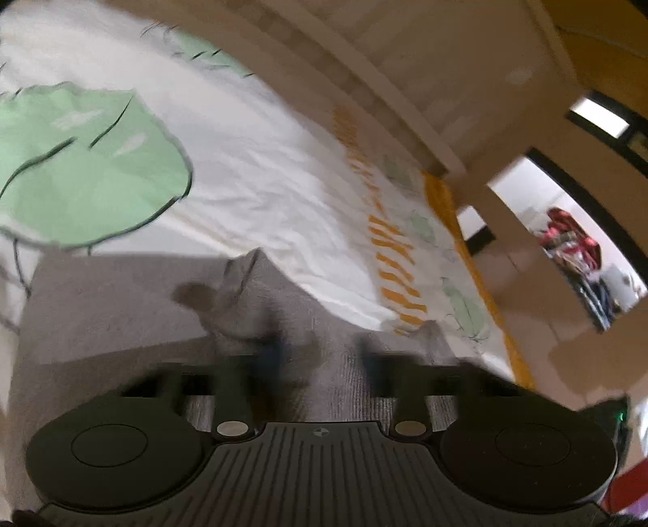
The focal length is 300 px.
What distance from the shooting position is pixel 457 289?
0.592m

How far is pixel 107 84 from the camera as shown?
0.231 meters

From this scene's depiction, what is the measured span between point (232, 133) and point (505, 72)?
113.4 centimetres

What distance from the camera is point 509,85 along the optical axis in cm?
85.7

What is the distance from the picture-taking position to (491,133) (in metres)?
1.015

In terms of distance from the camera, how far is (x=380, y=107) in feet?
3.052

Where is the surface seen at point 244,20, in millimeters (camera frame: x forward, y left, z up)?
(652, 229, 755)

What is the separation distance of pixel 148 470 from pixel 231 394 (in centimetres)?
3.3

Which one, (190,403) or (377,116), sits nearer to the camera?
(190,403)

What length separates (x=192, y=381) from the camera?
3.10 inches

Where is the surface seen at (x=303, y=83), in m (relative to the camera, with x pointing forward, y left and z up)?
(0.734, 0.047, 0.529)

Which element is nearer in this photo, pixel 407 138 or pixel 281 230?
pixel 281 230

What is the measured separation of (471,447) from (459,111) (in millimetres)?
1222

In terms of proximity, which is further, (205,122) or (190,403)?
(205,122)

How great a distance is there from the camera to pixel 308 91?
0.724 metres

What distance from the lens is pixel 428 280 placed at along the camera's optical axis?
50.5cm

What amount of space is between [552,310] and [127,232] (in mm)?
945

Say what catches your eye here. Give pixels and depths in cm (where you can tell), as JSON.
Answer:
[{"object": "bedsheet", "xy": [259, 170], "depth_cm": 33.9}, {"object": "doorway", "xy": [575, 243], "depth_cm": 104.5}, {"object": "grey knitted garment", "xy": [134, 308]}]
